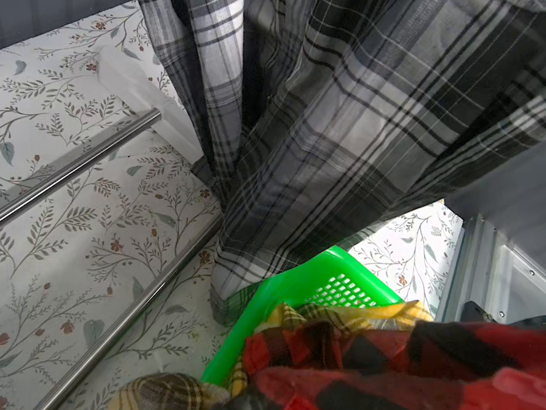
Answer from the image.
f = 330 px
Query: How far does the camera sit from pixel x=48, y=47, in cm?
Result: 45.7 cm
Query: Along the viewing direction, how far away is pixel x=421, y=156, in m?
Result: 0.224 m
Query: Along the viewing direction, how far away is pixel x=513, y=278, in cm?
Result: 66.1 cm
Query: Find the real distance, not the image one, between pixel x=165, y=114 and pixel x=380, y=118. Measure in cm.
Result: 31.7 cm
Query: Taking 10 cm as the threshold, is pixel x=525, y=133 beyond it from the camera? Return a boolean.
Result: True
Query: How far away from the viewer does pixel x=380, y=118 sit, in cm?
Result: 21.6 cm
